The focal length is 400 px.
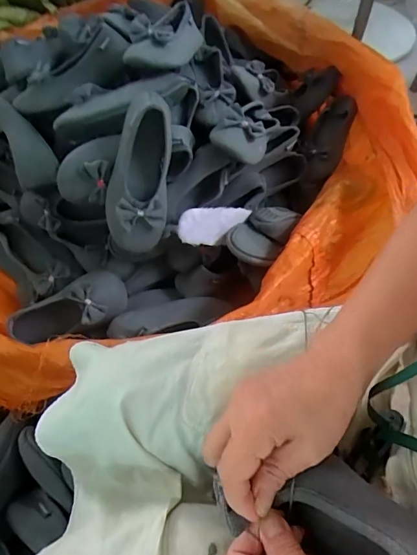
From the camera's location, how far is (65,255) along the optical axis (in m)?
0.802

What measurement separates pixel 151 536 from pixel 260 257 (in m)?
0.501

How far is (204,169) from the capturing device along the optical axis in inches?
28.07

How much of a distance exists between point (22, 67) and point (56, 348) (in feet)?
1.901

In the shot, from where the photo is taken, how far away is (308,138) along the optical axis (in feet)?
3.124

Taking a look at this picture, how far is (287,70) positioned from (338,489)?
3.948ft

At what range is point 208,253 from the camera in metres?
0.797

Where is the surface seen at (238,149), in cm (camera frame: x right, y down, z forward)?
(5.1, -21.6, 67.8)

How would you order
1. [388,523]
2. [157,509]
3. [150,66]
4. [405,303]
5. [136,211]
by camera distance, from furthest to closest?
[150,66]
[136,211]
[157,509]
[405,303]
[388,523]

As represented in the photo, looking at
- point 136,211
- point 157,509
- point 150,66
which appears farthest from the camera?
point 150,66

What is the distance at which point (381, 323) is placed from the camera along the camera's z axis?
1.021 feet

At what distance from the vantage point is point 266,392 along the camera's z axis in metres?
0.280

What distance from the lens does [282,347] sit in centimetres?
38.1

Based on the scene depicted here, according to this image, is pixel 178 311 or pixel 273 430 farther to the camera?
pixel 178 311

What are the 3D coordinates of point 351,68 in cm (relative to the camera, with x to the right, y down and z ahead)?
(31.5, -46.0, 88.2)

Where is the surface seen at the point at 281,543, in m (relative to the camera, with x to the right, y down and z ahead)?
(0.049, 0.177, 0.268)

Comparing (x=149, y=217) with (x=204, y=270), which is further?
(x=204, y=270)

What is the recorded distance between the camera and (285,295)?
0.742 metres

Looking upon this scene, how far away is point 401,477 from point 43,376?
1.741 feet

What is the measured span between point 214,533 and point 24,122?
0.729 m

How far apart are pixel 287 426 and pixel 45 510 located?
20.21 inches

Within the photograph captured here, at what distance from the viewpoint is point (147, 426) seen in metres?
0.355

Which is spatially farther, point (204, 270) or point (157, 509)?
point (204, 270)
